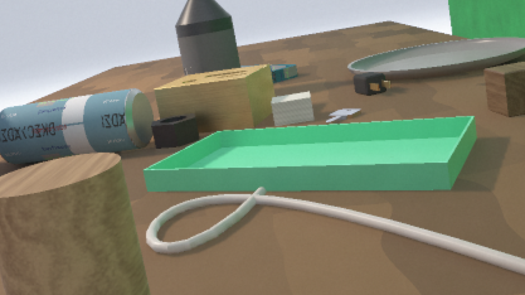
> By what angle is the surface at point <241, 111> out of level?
about 90 deg
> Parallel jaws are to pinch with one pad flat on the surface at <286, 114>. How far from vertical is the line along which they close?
about 90 deg
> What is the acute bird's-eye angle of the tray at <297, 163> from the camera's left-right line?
about 27 deg
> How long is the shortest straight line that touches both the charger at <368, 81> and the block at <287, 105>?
about 68 mm
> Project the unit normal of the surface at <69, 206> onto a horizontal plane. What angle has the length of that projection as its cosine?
about 0 deg
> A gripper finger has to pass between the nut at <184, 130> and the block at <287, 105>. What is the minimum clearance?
about 67 mm
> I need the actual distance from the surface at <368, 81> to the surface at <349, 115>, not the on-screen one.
about 95 mm
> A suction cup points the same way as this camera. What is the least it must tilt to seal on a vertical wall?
about 14 deg
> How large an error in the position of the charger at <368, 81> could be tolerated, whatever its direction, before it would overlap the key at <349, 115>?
about 61 mm
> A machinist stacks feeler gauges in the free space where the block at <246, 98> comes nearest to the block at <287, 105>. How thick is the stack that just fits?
about 13 mm
